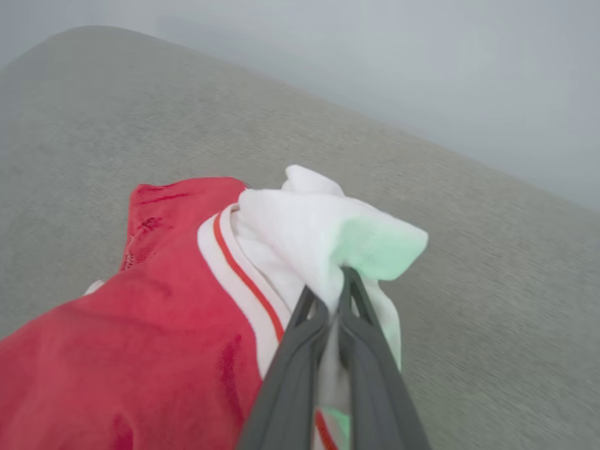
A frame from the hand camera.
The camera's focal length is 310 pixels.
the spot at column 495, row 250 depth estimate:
23.4 centimeters
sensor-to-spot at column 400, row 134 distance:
31.0 centimeters
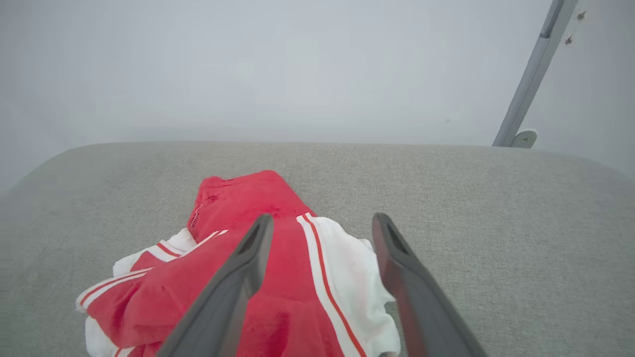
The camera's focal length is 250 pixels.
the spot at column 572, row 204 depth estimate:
27.2 centimeters
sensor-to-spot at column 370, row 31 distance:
41.1 centimeters
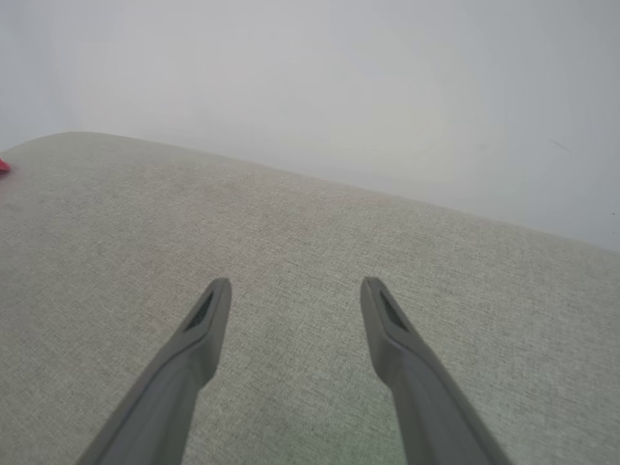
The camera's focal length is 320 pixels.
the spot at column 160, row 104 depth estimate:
55.0 centimeters
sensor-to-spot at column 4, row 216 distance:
29.5 centimeters
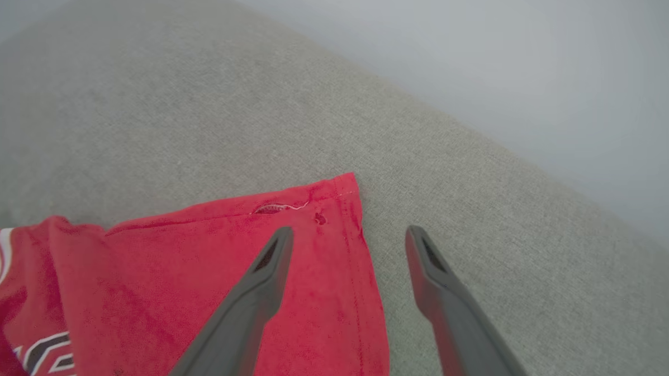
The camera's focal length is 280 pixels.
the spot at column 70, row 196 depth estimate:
23.3 centimeters
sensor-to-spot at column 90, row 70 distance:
30.5 centimeters
